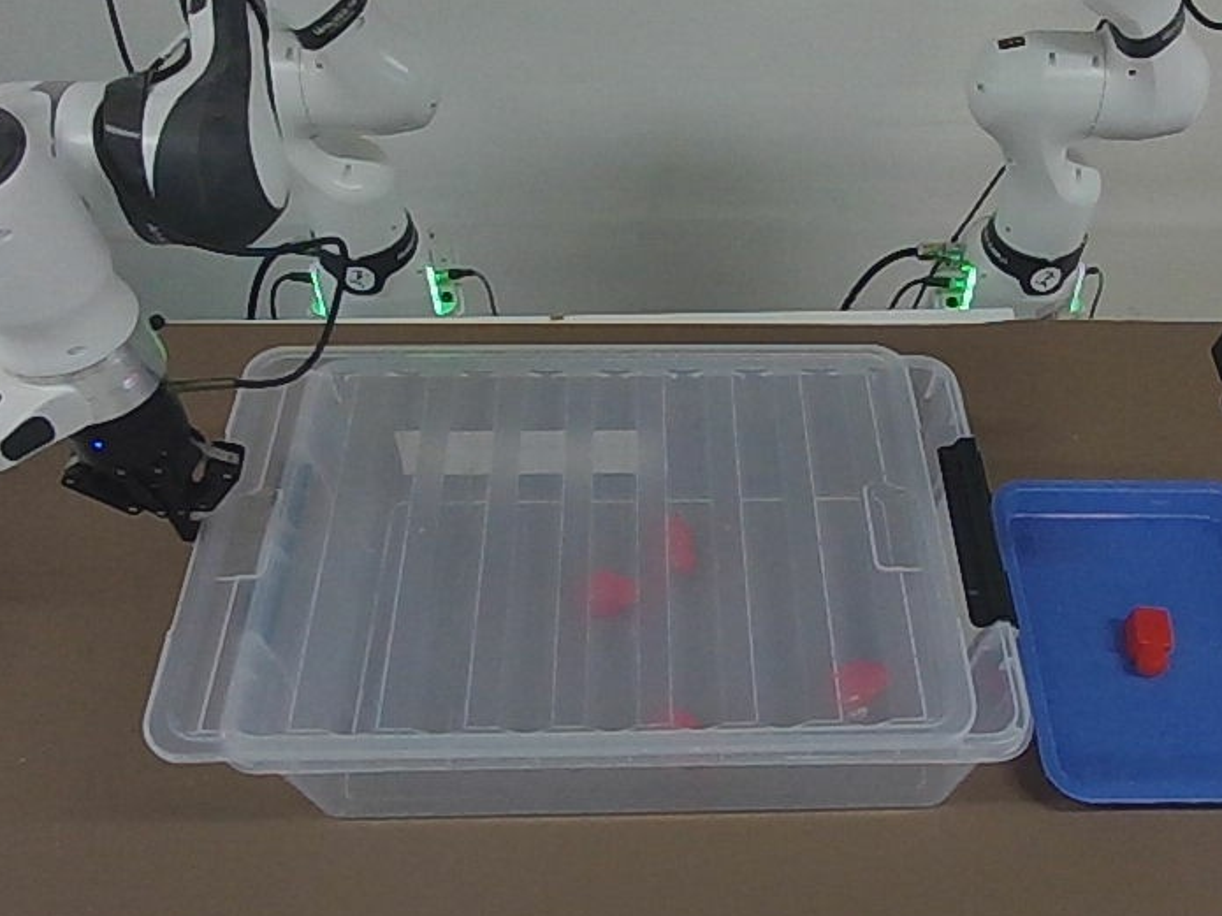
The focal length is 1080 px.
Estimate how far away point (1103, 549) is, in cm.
106.9
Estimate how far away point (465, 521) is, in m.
0.859
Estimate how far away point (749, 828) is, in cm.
90.1
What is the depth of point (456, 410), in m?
0.929
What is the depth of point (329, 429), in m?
0.912
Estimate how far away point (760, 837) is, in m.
0.897
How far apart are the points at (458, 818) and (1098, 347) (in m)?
0.862
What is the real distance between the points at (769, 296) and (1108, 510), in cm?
109.5
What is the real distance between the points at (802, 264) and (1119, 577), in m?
1.109
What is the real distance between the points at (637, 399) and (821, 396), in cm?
16.3
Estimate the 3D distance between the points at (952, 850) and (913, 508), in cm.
28.6
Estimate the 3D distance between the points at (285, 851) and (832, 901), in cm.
44.7
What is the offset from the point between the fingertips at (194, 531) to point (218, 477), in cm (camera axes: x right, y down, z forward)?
5.3, -3.9, -7.6
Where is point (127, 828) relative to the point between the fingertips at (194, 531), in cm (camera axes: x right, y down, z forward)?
-7.4, 24.6, 4.1
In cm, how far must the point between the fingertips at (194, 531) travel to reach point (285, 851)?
27.0
